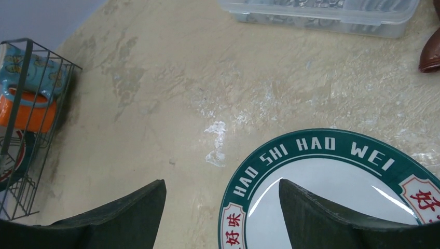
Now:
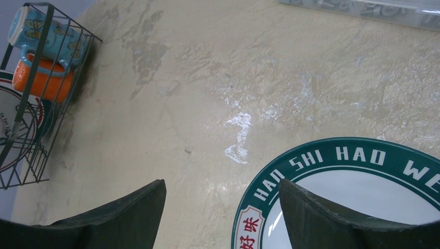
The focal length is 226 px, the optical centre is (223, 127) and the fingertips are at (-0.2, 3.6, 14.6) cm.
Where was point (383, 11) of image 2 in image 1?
[321, 23]
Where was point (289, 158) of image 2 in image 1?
[260, 155]
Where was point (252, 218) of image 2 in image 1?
[234, 213]
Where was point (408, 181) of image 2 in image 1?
[355, 160]
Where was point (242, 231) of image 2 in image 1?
[227, 226]
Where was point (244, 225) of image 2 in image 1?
[228, 222]
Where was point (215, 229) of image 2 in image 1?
[204, 231]
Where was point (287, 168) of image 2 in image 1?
[259, 164]
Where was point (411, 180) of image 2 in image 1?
[358, 159]
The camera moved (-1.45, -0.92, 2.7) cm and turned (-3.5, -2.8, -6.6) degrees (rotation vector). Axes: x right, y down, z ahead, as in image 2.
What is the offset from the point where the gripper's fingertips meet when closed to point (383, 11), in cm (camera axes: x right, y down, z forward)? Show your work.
Same point in image 1: (321, 23)
Lens distortion: small
Without the rotation = (321, 23) rotated by (3.5, 2.8, 6.6) degrees = (350, 16)
Disparity in x = 350 - 383 = -33 px
Pixels from centre = 350 - 223 = 127 px
Depth = (focal length · move right - pixels from centre · move ahead) / disparity = (226 · (-1.45) - 127 · 2.7) / (-33) = (-327.7 - 342.9) / (-33) = -670.6 / (-33) = 20.3 cm
Right of the camera ≈ 14.5 cm
Down from the camera ≈ -10.6 cm
From the fingertips = (right, down, depth) - fingertips = (14.5, -10.6, 20.3) - (-0.2, 3.6, 14.6) = (14.7, -14.2, 5.7) cm
Between the fingers? no
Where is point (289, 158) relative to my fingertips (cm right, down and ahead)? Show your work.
Same point in image 1: (260, 155)
Lens distortion: small
Without the rotation = (260, 155) rotated by (3.5, 2.8, 6.6) degrees = (268, 146)
Disparity in x = 268 - 289 = -21 px
Pixels from centre = 268 - 223 = 45 px
Depth = (focal length · move right - pixels from centre · move ahead) / disparity = (226 · (-1.45) - 45 · 2.7) / (-21) = (-327.7 - 121.5) / (-21) = -449.2 / (-21) = 21.4 cm
Right of the camera = (x - centre x) · depth / focal length = (289 - 223) · 21.4 / 226 = 6.2 cm
Down from the camera = (y - centre y) · depth / focal length = (158 - 127) · 21.4 / 226 = 2.9 cm
From the fingertips = (right, down, depth) - fingertips = (6.2, 2.9, 21.4) - (-0.2, 3.6, 14.6) = (6.4, -0.7, 6.8) cm
Between the fingers? no
